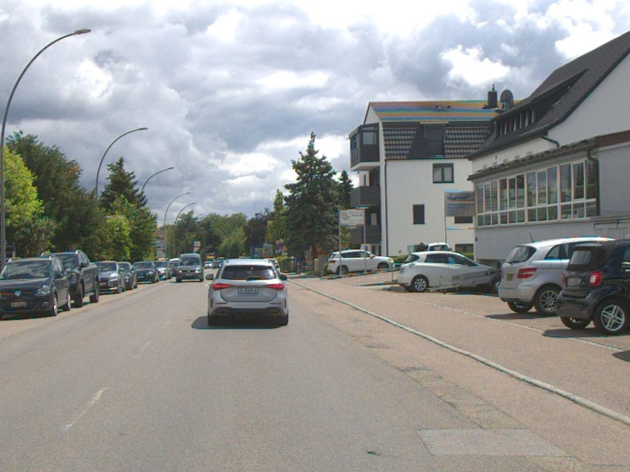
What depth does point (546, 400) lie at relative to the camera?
33.0ft

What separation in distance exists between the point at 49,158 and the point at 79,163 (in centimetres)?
251

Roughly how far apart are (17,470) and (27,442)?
41.0 inches

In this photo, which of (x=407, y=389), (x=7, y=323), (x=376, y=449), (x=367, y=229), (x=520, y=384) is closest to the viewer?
(x=376, y=449)

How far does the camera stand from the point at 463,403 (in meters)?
9.85

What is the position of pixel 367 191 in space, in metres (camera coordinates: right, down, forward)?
(3.93, -3.14, 70.53)

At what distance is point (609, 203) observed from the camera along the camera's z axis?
2891 centimetres

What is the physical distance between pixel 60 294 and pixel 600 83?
32252mm

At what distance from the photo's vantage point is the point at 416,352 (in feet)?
48.9

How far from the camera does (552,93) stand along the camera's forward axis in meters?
53.1

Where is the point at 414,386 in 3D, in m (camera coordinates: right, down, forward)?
(1.16, 1.69, 11.09)

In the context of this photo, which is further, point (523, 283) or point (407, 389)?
point (523, 283)

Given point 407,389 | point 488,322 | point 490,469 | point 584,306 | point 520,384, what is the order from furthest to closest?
1. point 488,322
2. point 584,306
3. point 520,384
4. point 407,389
5. point 490,469

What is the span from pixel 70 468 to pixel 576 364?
26.3ft

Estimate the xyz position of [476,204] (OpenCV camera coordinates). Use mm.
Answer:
(7244, -1339, 42546)

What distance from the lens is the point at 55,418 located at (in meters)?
8.70

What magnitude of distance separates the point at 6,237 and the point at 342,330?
20703mm

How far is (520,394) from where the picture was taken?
1043cm

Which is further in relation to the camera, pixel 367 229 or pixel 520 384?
pixel 367 229

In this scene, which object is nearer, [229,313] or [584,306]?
[584,306]

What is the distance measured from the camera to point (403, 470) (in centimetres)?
681

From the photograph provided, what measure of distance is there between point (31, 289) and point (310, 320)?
8192mm

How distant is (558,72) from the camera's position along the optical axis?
199 ft
